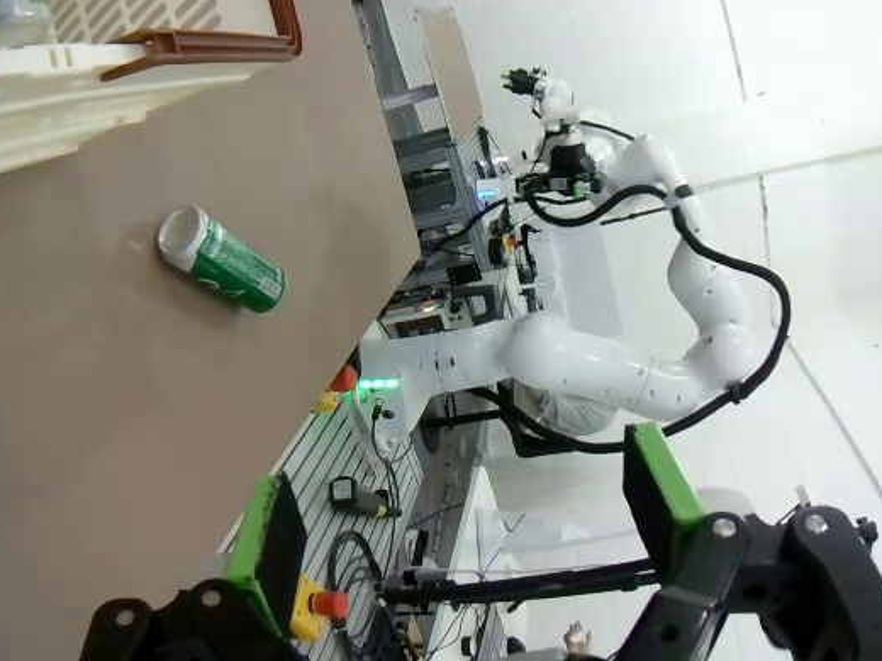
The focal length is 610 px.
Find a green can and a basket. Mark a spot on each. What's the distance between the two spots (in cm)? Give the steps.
Green can: at (197, 244), depth ≈ 47.8 cm
Basket: at (231, 7), depth ≈ 33.0 cm
Gap across the image ≈ 15.3 cm
Depth gap = 47.8 - 33.0 = 14.8 cm
Straight-line distance = √(gap across the image² + depth gap²) = √(15.3² + 14.8²) = 21.3 cm
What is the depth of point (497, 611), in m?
1.27
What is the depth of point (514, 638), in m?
1.40
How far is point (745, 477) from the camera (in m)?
2.90
